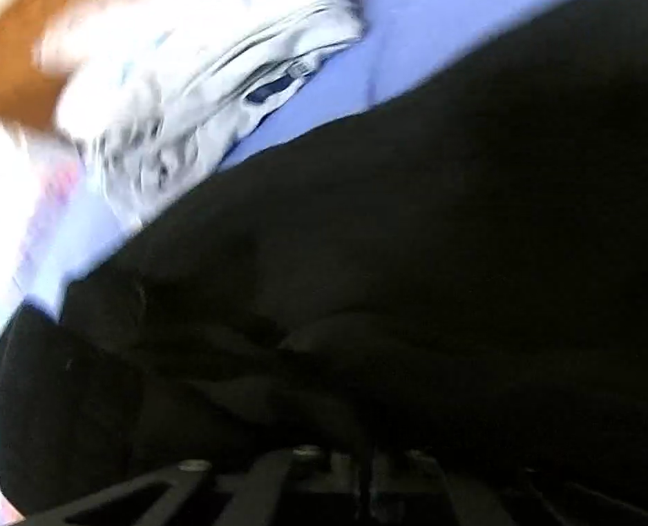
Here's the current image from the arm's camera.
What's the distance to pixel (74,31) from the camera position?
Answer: 1100 mm
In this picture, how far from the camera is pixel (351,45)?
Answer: 401 mm
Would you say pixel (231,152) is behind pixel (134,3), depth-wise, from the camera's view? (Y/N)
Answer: N
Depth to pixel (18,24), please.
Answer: 1126 mm
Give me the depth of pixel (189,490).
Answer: 78 mm
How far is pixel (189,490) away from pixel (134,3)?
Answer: 1183 mm
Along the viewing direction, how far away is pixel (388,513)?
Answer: 85 mm
